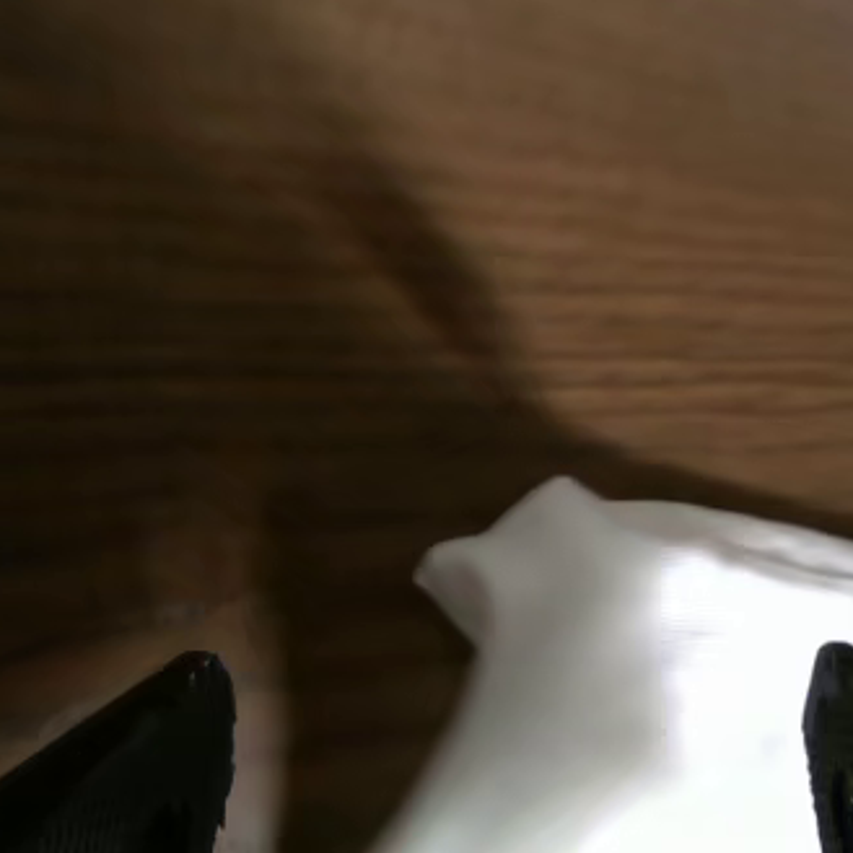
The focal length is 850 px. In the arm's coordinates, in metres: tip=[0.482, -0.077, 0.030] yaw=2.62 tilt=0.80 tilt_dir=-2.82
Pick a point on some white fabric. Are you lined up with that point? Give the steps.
White fabric: at (646, 763)
Where the gripper would land if lowered straight down: (352, 639)
Gap right in the picture ~ 0.054 m
Gap up in the picture ~ -0.026 m
Picture right, in the arm's axes = (cos(yaw), sin(yaw)) = (cos(2.62), sin(2.62)) = (-0.867, 0.498)
Picture up, in the arm's axes = (-sin(yaw), cos(yaw)) = (-0.498, -0.867)
Move = gap right * picture right + gap up * picture up = 0.054 * (-0.867, 0.498) + (-0.026) * (-0.498, -0.867) = (-0.034, 0.049) m
Goal = tip + move = (0.482, -0.077) + (-0.034, 0.049) = (0.448, -0.028) m
Length of the move = sqrt((-0.034)**2 + 0.049**2) = 0.060 m
Lined up (within 0.02 m)? 0.060 >= 0.02, so no
